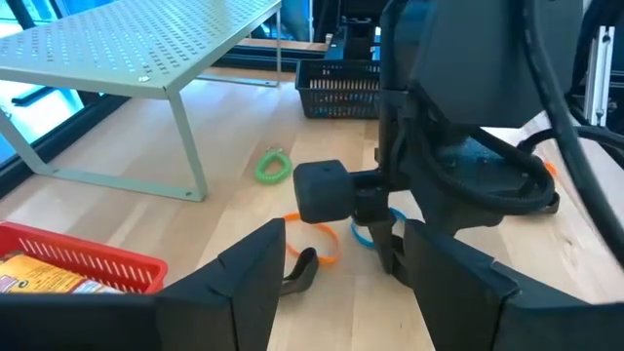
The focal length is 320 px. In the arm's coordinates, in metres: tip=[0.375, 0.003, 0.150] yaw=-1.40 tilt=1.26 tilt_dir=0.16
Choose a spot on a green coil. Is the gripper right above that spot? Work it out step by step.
Green coil: at (273, 167)
Where the gripper would land: below the picture
Gap right in the picture ≈ -0.059 m
Gap up in the picture ≈ 0.237 m
Picture right, in the arm's axes = (cos(yaw), sin(yaw)) = (cos(-1.40), sin(-1.40)) = (0.170, -0.985)
Picture up, in the arm's axes = (-sin(yaw), cos(yaw)) = (0.985, 0.170)
Move = gap right × picture right + gap up × picture up = -0.059 × (0.170, -0.985) + 0.237 × (0.985, 0.170) = (0.223, 0.098) m
Target = tip + move = (0.375, 0.003) + (0.223, 0.098) = (0.598, 0.101) m
Distance to move = √(0.223² + 0.098²) = 0.244 m
Lined up (within 0.02 m)? 0.244 ≥ 0.02, so no
